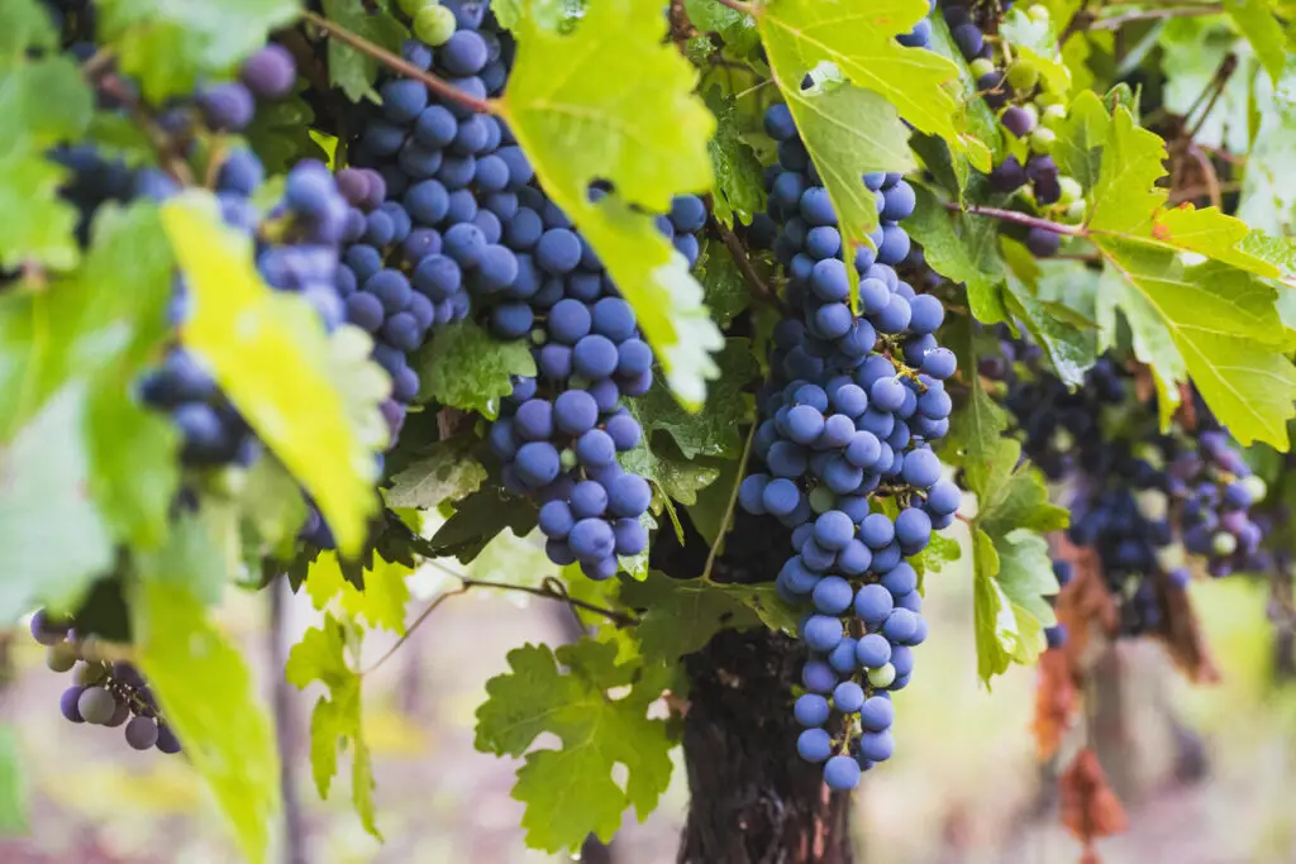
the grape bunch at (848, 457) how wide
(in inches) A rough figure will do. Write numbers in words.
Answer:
two inches
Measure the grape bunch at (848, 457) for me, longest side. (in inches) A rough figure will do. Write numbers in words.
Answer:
nine inches
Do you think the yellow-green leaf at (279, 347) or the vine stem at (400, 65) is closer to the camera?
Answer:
the yellow-green leaf
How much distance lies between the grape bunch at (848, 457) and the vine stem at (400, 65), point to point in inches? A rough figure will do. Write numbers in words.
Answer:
seven inches
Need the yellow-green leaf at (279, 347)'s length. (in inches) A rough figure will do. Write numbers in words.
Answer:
three inches
